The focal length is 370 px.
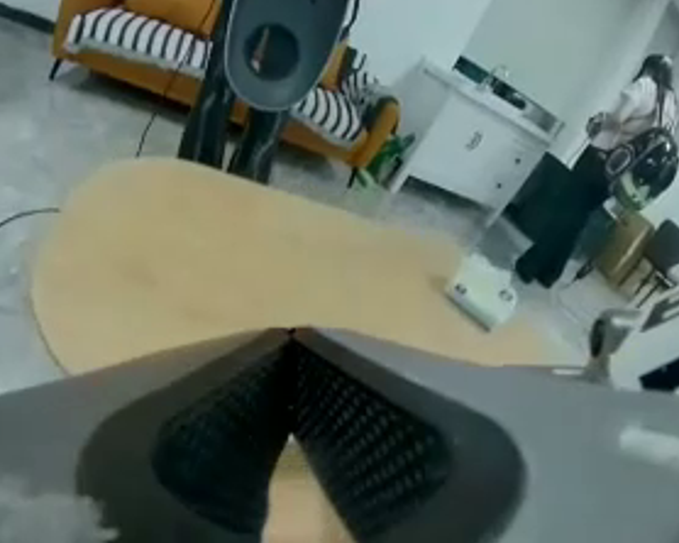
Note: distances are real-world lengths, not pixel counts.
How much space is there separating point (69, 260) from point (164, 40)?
137.0cm

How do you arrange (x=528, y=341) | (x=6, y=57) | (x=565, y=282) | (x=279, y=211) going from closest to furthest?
1. (x=279, y=211)
2. (x=528, y=341)
3. (x=6, y=57)
4. (x=565, y=282)

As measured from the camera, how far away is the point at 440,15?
1923 mm

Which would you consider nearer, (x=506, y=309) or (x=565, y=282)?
(x=506, y=309)

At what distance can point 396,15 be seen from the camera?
1.877 m

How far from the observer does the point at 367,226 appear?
84.6cm

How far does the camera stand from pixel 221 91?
1008 millimetres

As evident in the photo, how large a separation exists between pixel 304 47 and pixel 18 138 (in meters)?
1.070

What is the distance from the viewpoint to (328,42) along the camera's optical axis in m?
0.858

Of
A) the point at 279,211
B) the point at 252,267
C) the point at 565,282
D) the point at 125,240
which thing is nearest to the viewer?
the point at 125,240

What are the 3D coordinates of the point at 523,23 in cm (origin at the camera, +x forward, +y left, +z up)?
(214.8, -140.8, 164.8)

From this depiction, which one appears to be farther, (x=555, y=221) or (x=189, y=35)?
(x=555, y=221)

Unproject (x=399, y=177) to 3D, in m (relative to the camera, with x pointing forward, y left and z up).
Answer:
(2.194, -0.370, 0.549)

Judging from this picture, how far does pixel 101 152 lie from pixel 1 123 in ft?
1.337

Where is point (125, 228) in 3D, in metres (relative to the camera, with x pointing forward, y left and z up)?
(0.471, 0.299, 0.046)

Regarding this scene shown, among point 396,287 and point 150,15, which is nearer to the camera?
point 396,287

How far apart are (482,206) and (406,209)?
100.0 centimetres

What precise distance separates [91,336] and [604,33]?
369.0 cm

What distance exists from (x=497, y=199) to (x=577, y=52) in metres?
1.443

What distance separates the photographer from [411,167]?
2.159m

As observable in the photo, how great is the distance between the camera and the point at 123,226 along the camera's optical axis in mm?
472

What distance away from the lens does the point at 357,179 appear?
213.0 centimetres

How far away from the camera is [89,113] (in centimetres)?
125.1
